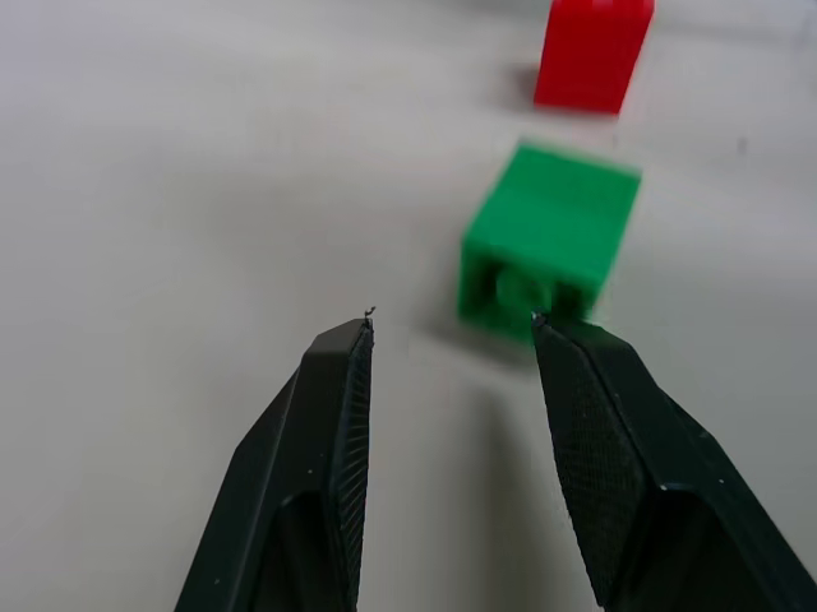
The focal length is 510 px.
### If a sensor reports each object's distance from the lens in meters, which reading would be higher, the red cube @ (594, 38) or the green cube @ (543, 239)?
A. the red cube
B. the green cube
A.

### Sorting by position in the frame with the highest in the image listed first, which of the green cube @ (543, 239) or the red cube @ (594, 38) comes first?
A. the green cube
B. the red cube
B.

### A laser rangefinder at the camera fires one pulse that strikes both the green cube @ (543, 239) and the red cube @ (594, 38). Does the reflection off the green cube @ (543, 239) come back earlier?
A. no
B. yes
B.

### I want a half-size crop that includes the red cube @ (594, 38). Which half do I discard, left or right?
A. left
B. right
A.

